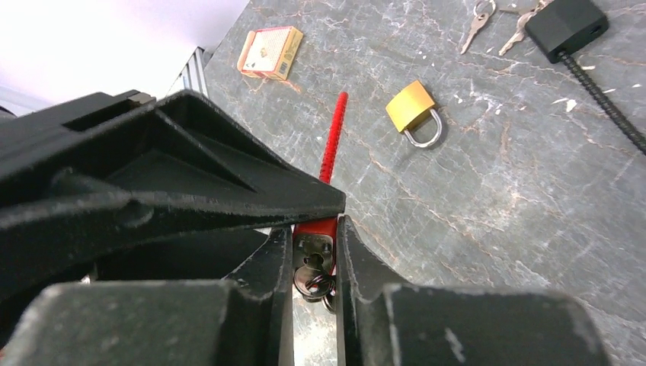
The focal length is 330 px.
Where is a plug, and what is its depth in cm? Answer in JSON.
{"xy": [570, 23], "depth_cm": 20.1}
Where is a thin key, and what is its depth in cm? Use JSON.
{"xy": [481, 19], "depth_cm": 26.1}
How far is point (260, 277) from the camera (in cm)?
8.0
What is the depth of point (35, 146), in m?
0.087
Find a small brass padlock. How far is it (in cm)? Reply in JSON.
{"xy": [409, 108], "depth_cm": 27.2}
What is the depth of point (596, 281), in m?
0.177
